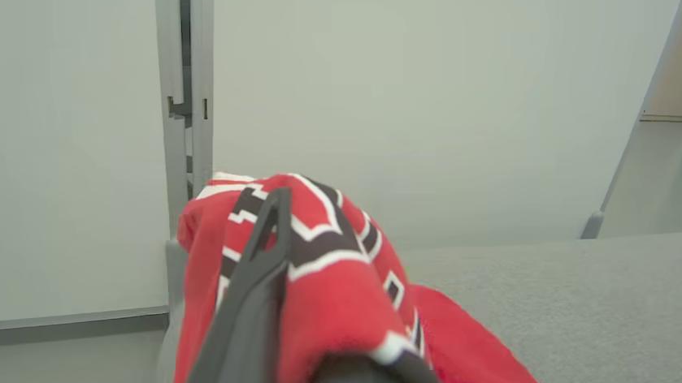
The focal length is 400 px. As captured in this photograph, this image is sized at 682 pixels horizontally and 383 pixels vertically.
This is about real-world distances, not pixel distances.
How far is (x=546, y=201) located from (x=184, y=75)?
858mm

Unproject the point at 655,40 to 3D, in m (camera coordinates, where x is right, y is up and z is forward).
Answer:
(0.658, 0.319, 0.906)

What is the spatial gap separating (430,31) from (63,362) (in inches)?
35.61

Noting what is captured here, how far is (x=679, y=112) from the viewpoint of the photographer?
327.9 centimetres

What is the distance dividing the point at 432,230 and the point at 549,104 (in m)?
0.357

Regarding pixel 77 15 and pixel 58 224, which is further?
pixel 58 224

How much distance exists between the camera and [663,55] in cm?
91.6

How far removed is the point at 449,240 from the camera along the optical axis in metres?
0.963

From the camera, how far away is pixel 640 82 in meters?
0.945

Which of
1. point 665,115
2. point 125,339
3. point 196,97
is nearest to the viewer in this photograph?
point 196,97

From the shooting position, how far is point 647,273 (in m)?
0.571

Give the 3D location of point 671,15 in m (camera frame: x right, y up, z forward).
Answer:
(0.681, 0.368, 0.888)

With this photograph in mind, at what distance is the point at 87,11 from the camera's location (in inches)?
20.40

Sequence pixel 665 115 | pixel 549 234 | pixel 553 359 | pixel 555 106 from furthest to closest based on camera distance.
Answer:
pixel 665 115 → pixel 549 234 → pixel 555 106 → pixel 553 359

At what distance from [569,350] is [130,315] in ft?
2.513

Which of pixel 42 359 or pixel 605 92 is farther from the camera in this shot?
pixel 605 92

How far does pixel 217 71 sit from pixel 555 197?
32.63 inches

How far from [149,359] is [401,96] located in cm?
68.9

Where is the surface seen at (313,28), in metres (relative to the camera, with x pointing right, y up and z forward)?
(-0.045, 0.270, 0.648)

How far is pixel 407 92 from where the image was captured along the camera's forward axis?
758 mm

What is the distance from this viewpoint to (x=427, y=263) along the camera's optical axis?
1.701 feet

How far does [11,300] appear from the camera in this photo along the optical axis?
66.0cm

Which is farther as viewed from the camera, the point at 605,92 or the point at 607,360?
the point at 605,92
